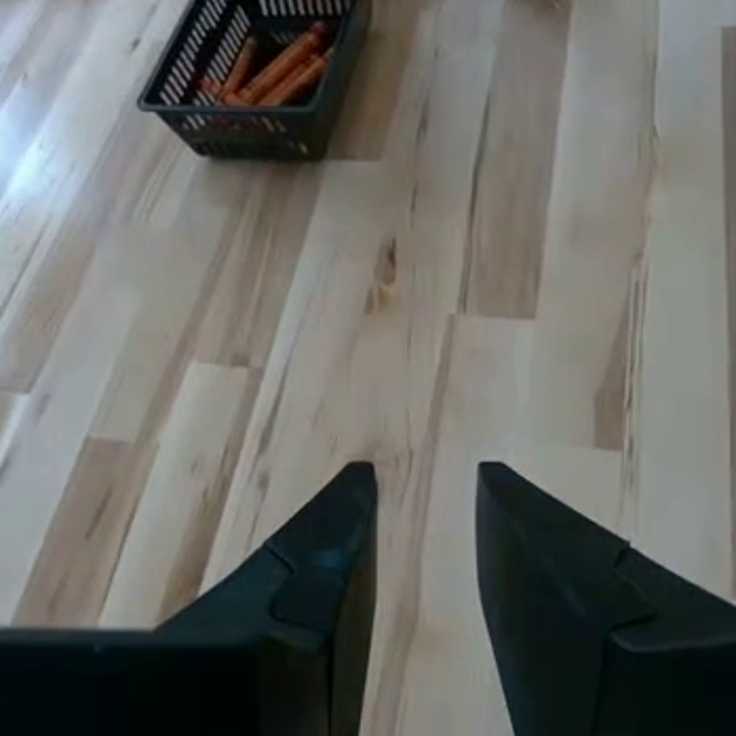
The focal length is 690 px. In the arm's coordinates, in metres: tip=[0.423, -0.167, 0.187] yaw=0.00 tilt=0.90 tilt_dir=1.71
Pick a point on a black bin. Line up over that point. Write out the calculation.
Black bin: pixel (226, 131)
Where the gripper would land: (481, 670)
Offset right in the image ≈ -0.122 m
Offset up in the image ≈ 0.290 m
Image right, in the arm's axes = (cos(yaw), sin(yaw)) = (cos(0.00), sin(0.00)) = (1.000, 0.000)
Image up, in the arm's axes = (-sin(yaw), cos(yaw)) = (0.000, 1.000)
Move = offset right · image right + offset up · image up = -0.122 · (1.000, 0.000) + 0.290 · (0.000, 1.000) = (-0.122, 0.290) m
New position = tip + move = (0.423, -0.167) + (-0.122, 0.290) = (0.301, 0.123) m
Length of the move = √((-0.122)² + 0.290²) = 0.315 m
Lined up to begin with (within 0.02 m)? 0.315 ≥ 0.02, so no
